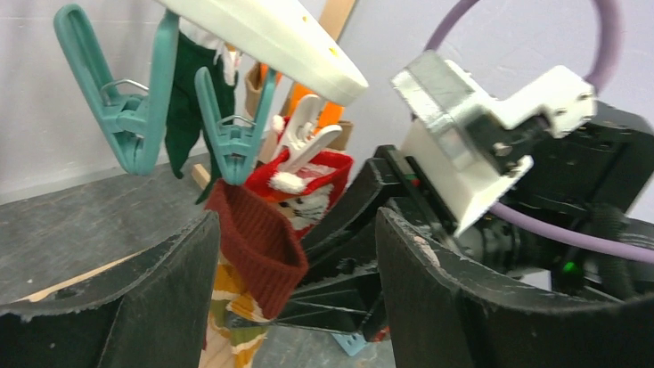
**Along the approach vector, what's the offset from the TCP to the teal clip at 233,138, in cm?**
5.0

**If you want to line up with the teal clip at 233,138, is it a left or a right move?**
left

